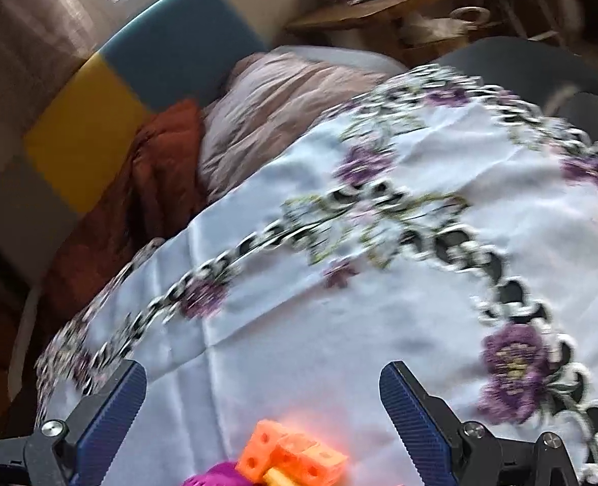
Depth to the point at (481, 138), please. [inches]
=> about 9.9 in
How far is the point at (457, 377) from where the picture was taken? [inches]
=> about 6.1 in
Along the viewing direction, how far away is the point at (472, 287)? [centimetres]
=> about 18.4 cm
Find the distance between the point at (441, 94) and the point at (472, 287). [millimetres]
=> about 255 mm
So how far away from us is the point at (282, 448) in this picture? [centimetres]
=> about 15.2 cm
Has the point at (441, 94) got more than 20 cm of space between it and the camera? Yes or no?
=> yes
